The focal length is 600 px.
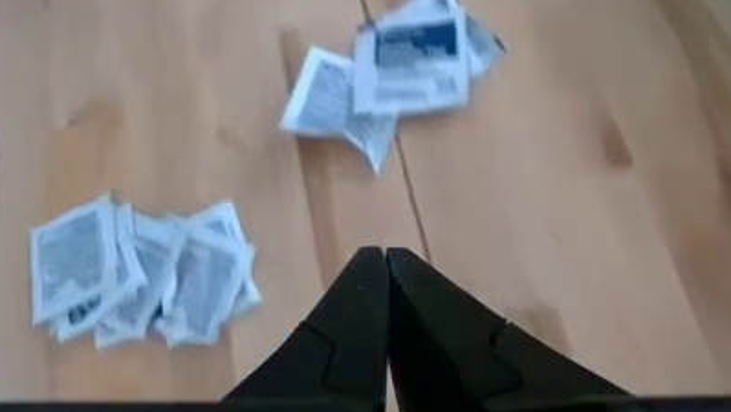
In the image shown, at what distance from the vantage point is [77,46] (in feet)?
1.041

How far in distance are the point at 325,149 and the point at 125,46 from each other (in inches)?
5.21

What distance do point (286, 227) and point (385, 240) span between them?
44 mm

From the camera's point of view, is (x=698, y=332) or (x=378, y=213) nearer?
(x=698, y=332)

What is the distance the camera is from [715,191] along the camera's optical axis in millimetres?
225

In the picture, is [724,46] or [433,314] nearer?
[433,314]

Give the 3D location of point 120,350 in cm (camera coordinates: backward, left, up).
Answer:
(-26.1, 10.8, -6.4)

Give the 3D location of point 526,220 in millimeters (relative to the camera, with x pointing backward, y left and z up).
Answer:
(-237, -62, -6)

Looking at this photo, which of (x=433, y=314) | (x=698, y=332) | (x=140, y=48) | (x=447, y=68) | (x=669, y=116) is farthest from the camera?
(x=140, y=48)

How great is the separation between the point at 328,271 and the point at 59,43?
8.17 inches

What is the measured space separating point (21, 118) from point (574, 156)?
280 millimetres

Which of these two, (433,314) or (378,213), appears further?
(378,213)

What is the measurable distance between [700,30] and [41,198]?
311mm

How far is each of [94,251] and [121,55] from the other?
0.107 meters

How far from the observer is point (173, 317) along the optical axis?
255 mm

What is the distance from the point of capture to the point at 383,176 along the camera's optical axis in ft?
0.839

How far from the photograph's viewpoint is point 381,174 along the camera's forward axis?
0.256 m

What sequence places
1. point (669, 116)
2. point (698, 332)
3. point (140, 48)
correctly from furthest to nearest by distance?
point (140, 48) → point (669, 116) → point (698, 332)

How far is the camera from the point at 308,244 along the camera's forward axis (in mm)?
255

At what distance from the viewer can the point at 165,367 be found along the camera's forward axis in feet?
0.835

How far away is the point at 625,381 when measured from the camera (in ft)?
0.704

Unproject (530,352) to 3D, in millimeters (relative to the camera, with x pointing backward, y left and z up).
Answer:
(-69, -18, -16)

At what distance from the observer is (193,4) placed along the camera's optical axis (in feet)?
1.007
